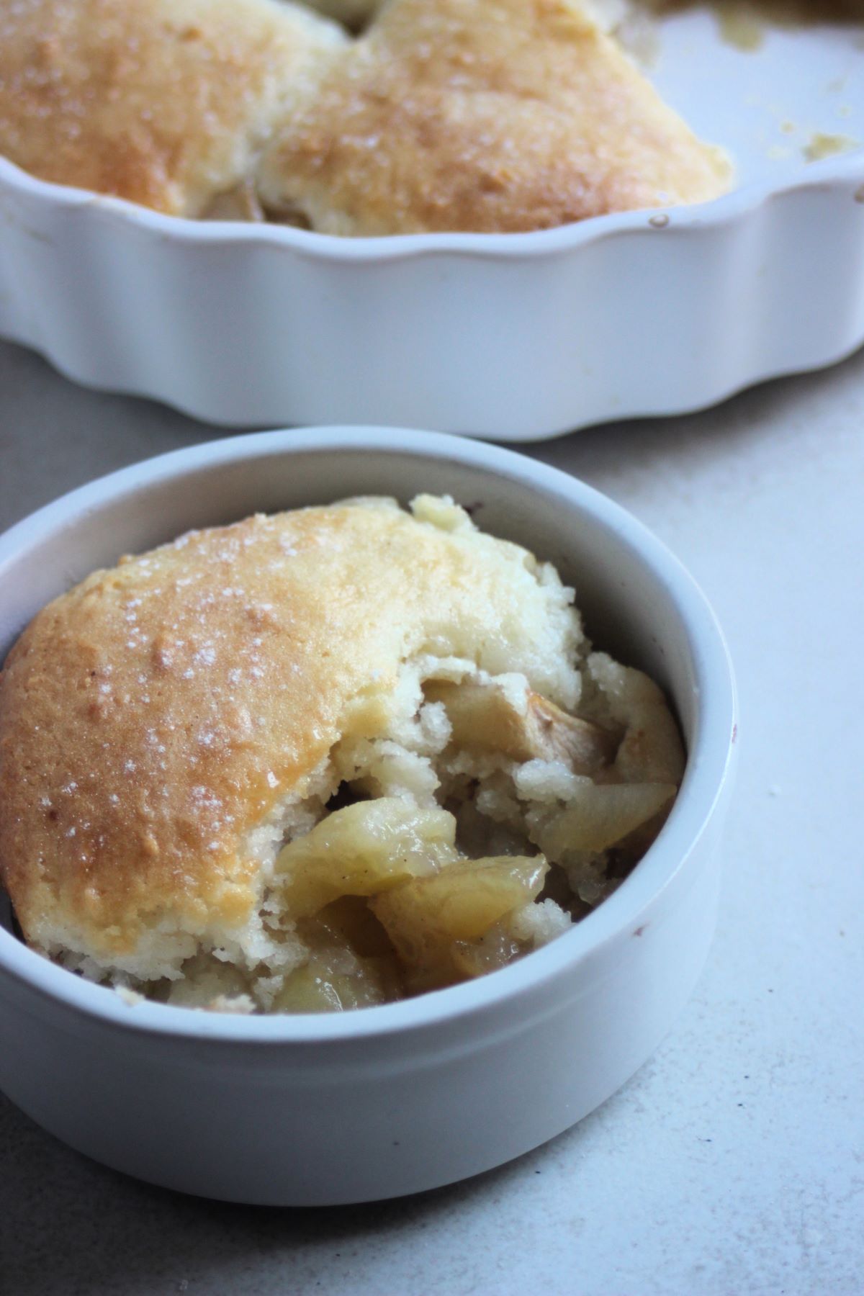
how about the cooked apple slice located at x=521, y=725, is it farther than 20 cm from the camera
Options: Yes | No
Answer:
Yes
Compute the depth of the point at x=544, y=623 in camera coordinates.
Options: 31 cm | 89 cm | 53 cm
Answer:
31 cm
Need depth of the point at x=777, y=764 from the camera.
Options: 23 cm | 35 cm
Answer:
35 cm
